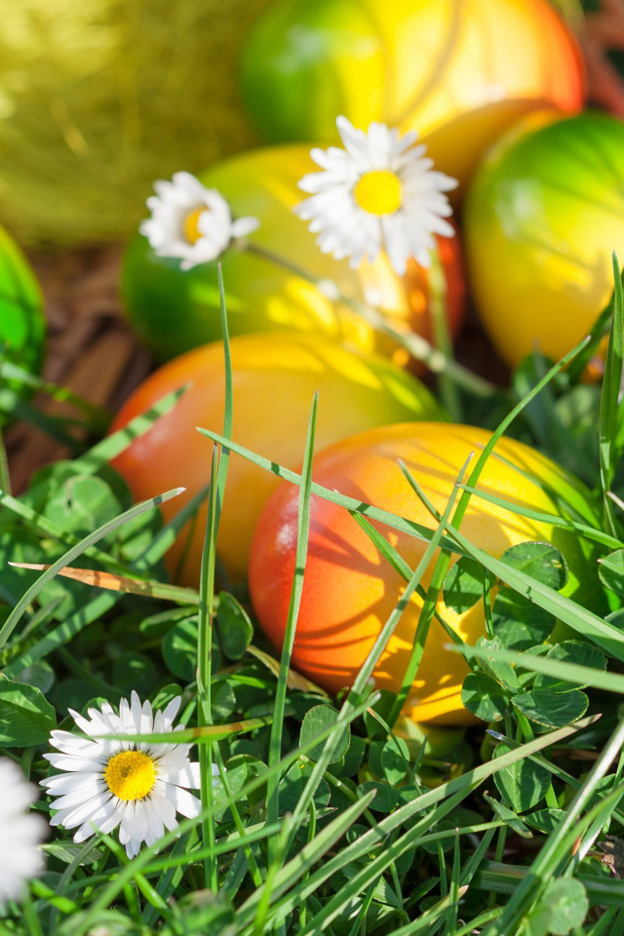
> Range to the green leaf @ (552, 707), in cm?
15.7
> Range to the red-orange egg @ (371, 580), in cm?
17.1
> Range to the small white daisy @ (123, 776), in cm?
15.2
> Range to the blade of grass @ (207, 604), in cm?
15.8
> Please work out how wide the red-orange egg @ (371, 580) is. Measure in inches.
1.7
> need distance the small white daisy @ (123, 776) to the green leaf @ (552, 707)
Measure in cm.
5.5
